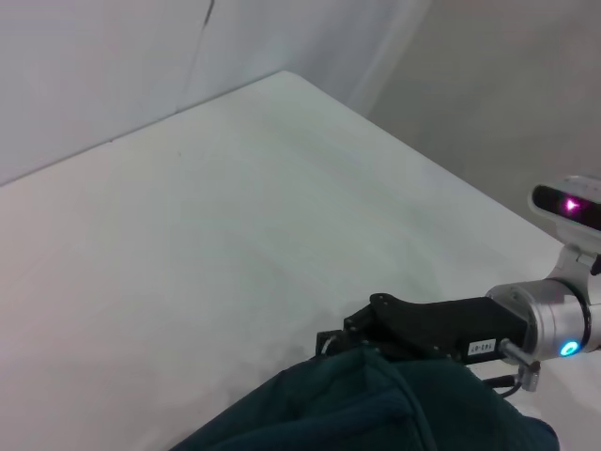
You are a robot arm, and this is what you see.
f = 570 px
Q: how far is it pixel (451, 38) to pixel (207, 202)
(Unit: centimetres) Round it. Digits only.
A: 100
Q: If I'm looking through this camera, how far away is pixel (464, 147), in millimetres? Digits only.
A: 1398
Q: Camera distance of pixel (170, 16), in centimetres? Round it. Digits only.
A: 48
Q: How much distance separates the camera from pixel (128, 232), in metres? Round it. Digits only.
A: 0.46
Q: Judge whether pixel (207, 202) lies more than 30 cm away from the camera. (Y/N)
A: Y.
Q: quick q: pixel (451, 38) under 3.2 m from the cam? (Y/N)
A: Y.
